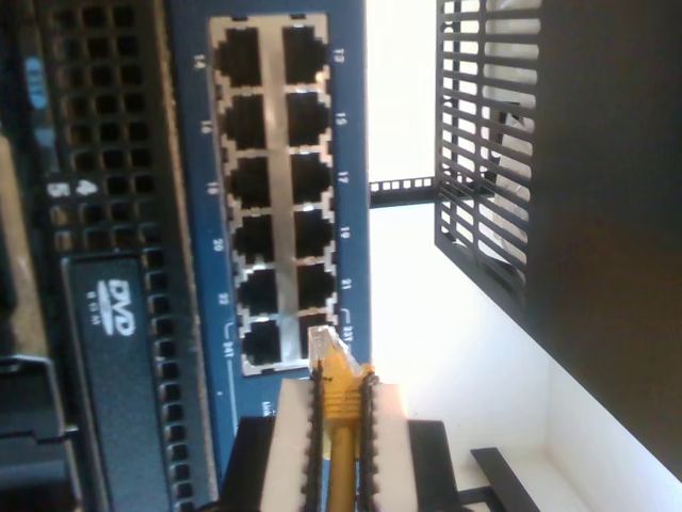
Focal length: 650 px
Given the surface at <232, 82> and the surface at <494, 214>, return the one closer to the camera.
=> surface at <232, 82>
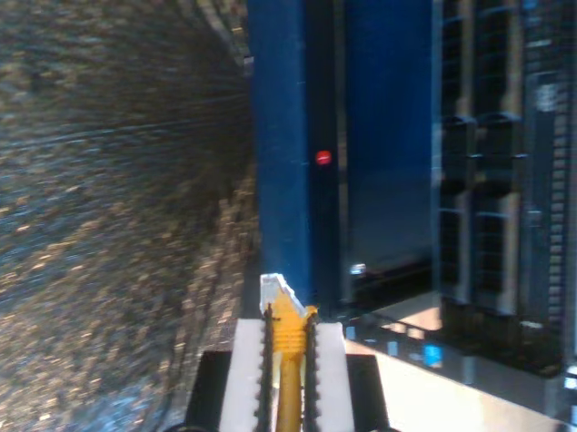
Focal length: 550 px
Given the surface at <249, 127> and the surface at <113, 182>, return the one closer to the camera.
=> surface at <113, 182>
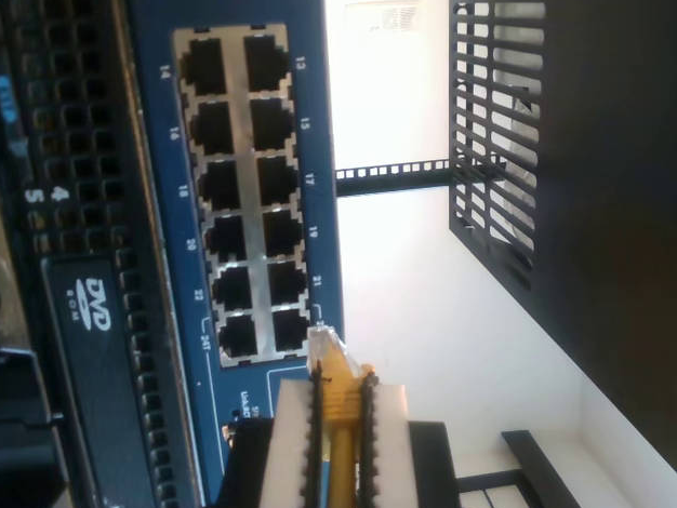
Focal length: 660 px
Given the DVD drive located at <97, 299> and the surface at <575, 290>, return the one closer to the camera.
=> DVD drive located at <97, 299>
